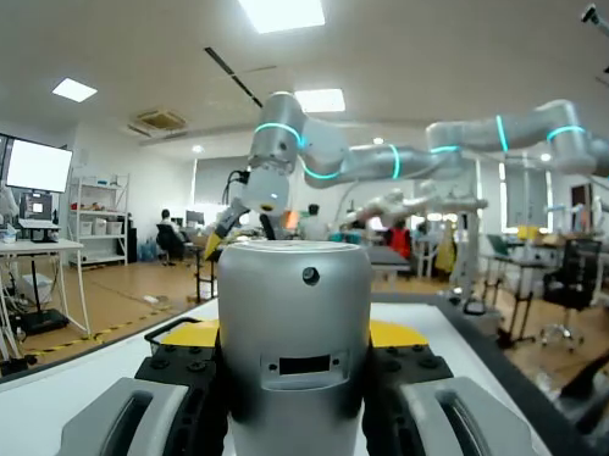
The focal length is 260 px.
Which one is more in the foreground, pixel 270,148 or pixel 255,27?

pixel 270,148

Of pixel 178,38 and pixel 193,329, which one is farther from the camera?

pixel 178,38

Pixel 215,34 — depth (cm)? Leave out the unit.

175

